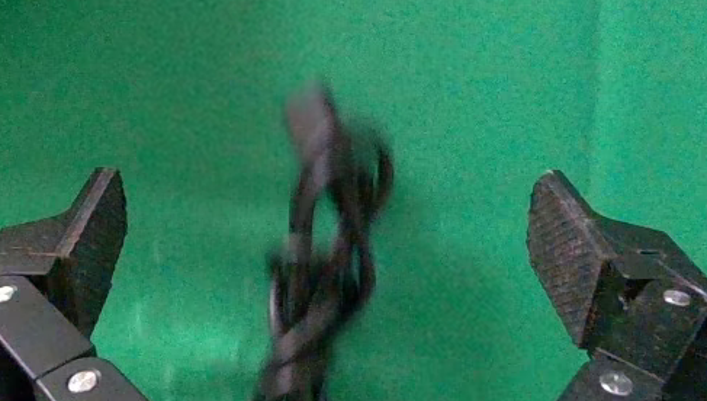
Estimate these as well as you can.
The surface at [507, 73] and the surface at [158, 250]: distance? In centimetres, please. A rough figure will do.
17 centimetres
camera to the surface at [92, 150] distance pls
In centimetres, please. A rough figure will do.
28 centimetres
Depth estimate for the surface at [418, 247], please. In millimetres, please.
283 millimetres
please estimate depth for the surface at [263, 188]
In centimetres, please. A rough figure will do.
28 centimetres
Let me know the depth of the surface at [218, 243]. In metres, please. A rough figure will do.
0.28 metres
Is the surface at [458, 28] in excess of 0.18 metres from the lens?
yes
